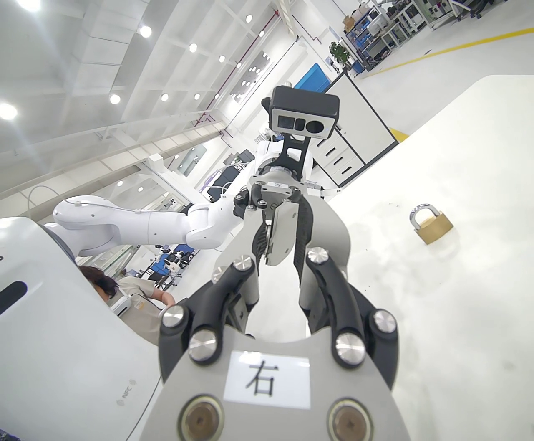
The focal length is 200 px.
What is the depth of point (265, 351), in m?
0.055
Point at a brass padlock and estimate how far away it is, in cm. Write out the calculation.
Location: (432, 229)
Endpoints: (416, 232), (440, 212)
Apparent size = sqrt((440 - 416)^2 + (232 - 212)^2) = 31 px
True size ≈ 4.2 cm
Distance = focal length * true size / apparent size = 200 * 4.2 / 31 = 27.1 cm
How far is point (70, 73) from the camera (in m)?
2.524
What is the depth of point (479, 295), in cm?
19.6
